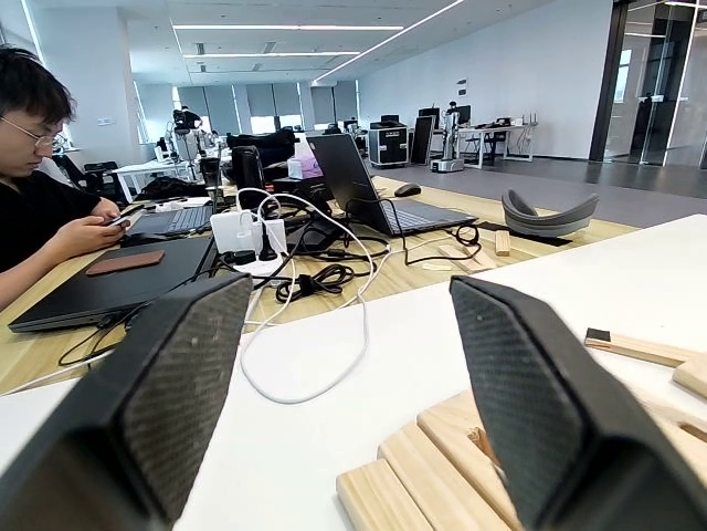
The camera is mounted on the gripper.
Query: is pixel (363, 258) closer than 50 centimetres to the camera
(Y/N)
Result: N.
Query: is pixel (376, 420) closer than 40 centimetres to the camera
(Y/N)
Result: Y.
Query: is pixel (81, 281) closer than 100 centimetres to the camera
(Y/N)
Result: Y.
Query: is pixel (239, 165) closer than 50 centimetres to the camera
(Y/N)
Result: N.
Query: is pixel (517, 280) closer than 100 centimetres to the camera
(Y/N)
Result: Y.
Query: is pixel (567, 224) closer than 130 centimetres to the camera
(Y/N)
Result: Y.
